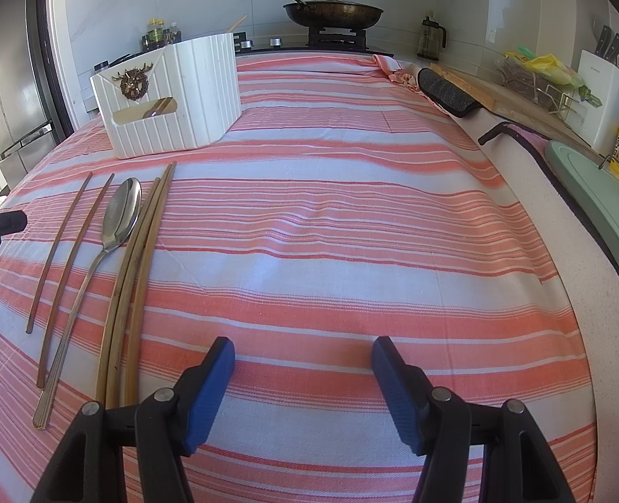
camera to pixel x=193, y=393 distance pls
Report lengths in cm. Digits only.
7.0
Which one is more distant from the lens: pixel x=321, y=384 or pixel x=205, y=218?
pixel x=205, y=218
Quick one: pixel x=419, y=243 nearer the lens than pixel x=226, y=428? True or false?
false
If I'm looking through this camera, how far away is pixel x=262, y=195, in cm? Digits only.
19.9
